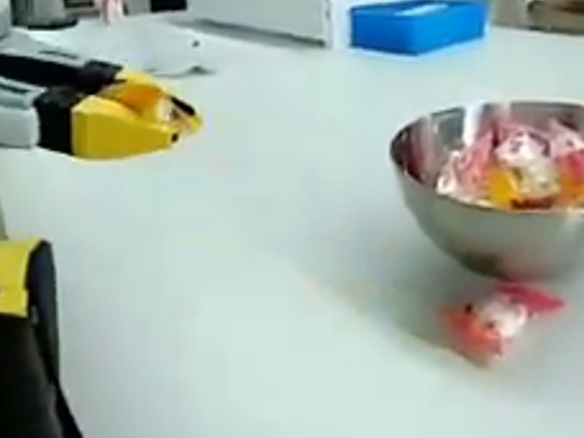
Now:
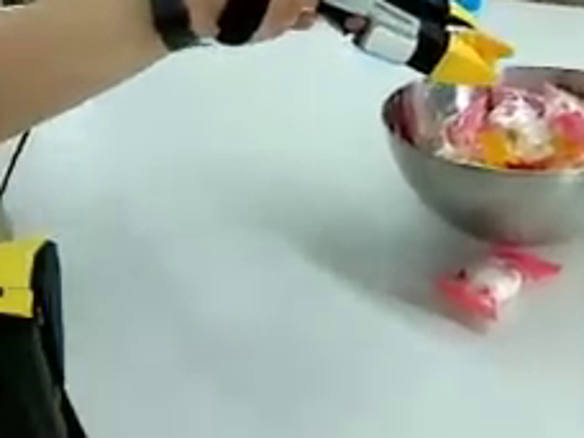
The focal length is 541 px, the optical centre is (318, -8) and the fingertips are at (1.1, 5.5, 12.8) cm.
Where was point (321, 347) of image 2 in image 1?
[329, 377]
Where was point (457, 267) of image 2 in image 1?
[463, 301]
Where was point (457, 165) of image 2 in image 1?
[463, 204]
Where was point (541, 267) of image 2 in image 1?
[546, 302]
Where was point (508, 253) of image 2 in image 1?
[513, 289]
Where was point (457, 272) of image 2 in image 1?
[463, 306]
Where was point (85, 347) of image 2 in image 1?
[90, 370]
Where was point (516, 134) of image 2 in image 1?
[521, 172]
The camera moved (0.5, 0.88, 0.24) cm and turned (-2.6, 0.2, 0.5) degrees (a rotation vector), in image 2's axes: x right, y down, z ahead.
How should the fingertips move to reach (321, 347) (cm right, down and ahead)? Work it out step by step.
In image 1: (329, 377)
Lens distortion: too large to triangulate
Depth by eye ≈ 23.9 cm
Right of the camera ≈ 0.1 cm
Down from the camera ≈ 18.6 cm
From the fingertips = (right, down, depth) - fingertips = (0.1, 18.6, 23.9) - (1.1, 5.5, 12.8) = (-1.0, 13.1, 11.1) cm
Between the fingers? no
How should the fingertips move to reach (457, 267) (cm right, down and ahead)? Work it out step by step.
In image 1: (463, 301)
Lens distortion: too large to triangulate
Depth by eye ≈ 30.1 cm
Right of the camera ≈ 8.7 cm
Down from the camera ≈ 17.4 cm
From the fingertips = (right, down, depth) - fingertips = (8.7, 17.4, 30.1) - (1.1, 5.5, 12.8) = (7.6, 11.9, 17.3) cm
Between the fingers? no
